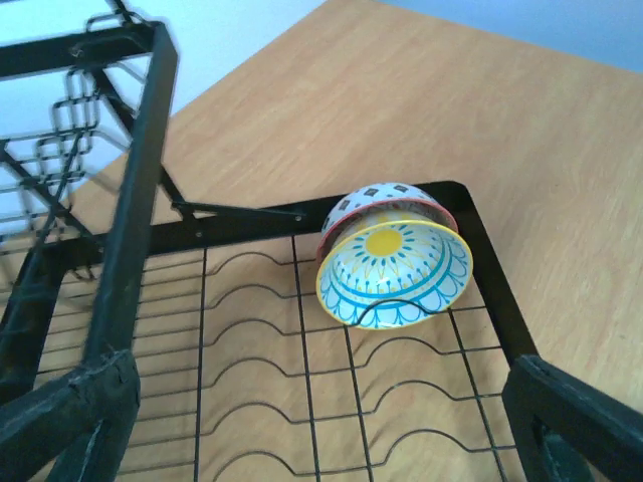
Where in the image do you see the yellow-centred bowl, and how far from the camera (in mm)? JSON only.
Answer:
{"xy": [394, 273], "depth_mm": 360}

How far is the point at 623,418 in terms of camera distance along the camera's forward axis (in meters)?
0.07

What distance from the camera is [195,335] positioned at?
37.2 centimetres

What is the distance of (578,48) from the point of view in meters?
0.57

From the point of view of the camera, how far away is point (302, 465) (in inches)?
11.96

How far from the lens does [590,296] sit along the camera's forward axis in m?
0.36

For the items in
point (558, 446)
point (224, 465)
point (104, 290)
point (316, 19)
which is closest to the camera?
point (558, 446)

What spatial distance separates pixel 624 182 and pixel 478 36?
0.32 m

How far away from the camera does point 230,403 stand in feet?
1.10

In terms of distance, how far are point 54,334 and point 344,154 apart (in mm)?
368

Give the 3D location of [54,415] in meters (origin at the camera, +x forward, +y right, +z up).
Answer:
(0.066, -0.045, -0.030)

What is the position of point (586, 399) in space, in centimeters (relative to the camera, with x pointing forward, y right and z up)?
(7.1, 4.9, -3.0)

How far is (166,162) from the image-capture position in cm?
51.1

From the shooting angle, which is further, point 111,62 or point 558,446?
point 111,62

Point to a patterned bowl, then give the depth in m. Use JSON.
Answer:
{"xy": [387, 198], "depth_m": 0.284}

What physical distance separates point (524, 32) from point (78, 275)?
70.3 cm

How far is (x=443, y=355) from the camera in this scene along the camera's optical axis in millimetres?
339

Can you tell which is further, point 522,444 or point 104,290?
point 104,290

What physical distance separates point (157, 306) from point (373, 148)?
30.6cm
